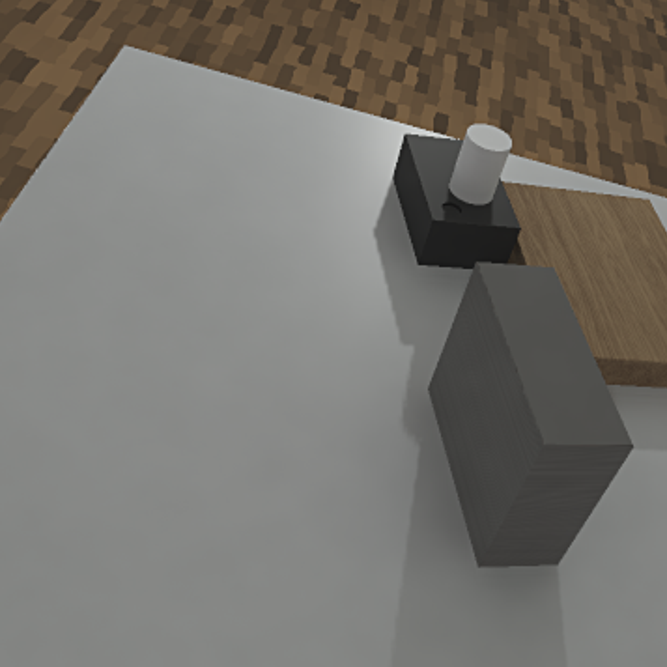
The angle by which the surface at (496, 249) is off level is 90°.
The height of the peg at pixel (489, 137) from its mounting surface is 5.7 cm.
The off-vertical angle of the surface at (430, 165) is 90°.
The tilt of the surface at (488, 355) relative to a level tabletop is 90°.
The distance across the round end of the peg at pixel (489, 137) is 4.2 cm.
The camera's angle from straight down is 48°.
